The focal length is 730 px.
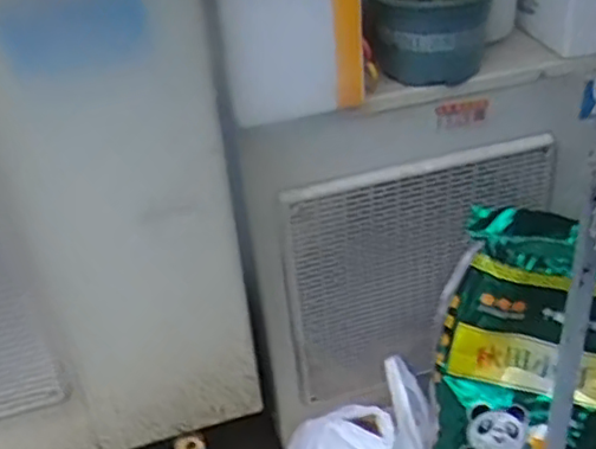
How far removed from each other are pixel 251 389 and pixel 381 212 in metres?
0.40

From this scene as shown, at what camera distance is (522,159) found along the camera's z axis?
1370mm

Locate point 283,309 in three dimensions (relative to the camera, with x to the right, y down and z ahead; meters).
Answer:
(-0.027, 0.160, 1.372)

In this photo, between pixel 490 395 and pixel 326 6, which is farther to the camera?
pixel 490 395

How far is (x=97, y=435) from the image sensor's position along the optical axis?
4.079ft

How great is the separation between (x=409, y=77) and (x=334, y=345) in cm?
53.5

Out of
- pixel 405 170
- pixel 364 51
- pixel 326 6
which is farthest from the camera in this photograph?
pixel 405 170

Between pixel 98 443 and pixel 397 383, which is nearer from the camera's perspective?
pixel 98 443

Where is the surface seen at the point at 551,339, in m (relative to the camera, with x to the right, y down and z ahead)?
(0.448, 0.203, 1.259)

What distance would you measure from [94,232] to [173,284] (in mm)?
149

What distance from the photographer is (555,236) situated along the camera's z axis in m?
1.33

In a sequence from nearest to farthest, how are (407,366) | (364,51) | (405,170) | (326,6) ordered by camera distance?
(326,6) → (364,51) → (405,170) → (407,366)

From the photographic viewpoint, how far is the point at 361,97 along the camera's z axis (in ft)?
3.90

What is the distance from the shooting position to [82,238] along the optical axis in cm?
105.3

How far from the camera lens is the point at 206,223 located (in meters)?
1.12

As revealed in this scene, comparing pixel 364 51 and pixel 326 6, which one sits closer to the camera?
pixel 326 6

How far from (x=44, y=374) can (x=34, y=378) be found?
0.047ft

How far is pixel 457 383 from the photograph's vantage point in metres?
1.33

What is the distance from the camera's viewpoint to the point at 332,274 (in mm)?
1359

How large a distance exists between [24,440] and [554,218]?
1.01 meters

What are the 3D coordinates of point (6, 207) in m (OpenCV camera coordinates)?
(-0.389, -0.021, 1.009)

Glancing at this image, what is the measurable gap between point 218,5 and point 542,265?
0.68m

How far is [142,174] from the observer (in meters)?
1.03
